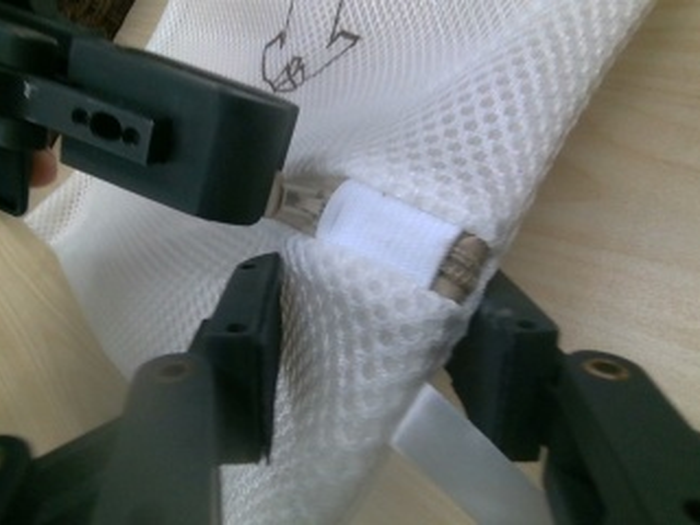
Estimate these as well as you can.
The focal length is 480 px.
- Is the camera closer to the point at (213, 121) than to the point at (617, 152)? Write 1 for yes and 0 for no.
- 1
- i need the depth for the point at (607, 348)
(in cm)
- About 13 cm
- What's the range from the camera to the point at (372, 292)? (in cm)
- About 9 cm
- Can you tell me which is farther away, the point at (44, 355) or the point at (265, 274)?
- The point at (44, 355)
- I'd like to know the distance between the point at (213, 121) and the point at (44, 355). (in cm)
- About 23 cm
- 6 cm — is the point at (351, 495) closer than that to the camera? Write 1 for yes and 0 for no.
- 0
